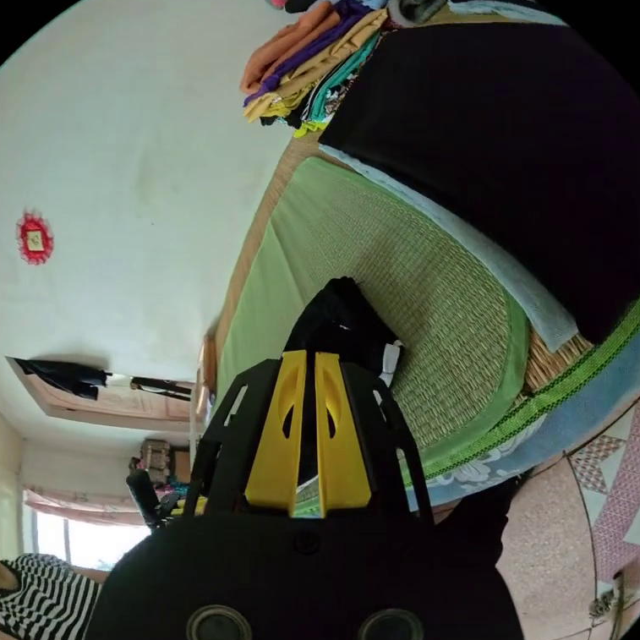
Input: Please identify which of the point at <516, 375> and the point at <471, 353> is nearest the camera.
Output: That would be the point at <516, 375>.
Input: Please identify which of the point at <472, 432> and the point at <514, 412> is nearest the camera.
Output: That would be the point at <514, 412>.
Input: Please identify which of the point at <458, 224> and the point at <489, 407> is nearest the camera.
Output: That would be the point at <489, 407>.
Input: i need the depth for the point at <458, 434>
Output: Depth: 21.1 centimeters.
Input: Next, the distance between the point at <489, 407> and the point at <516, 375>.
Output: Just about 4.2 centimeters.
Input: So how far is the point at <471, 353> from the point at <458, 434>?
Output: About 8.7 centimeters apart.
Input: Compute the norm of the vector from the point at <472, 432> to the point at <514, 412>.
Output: Best guess: 5.0 centimeters.
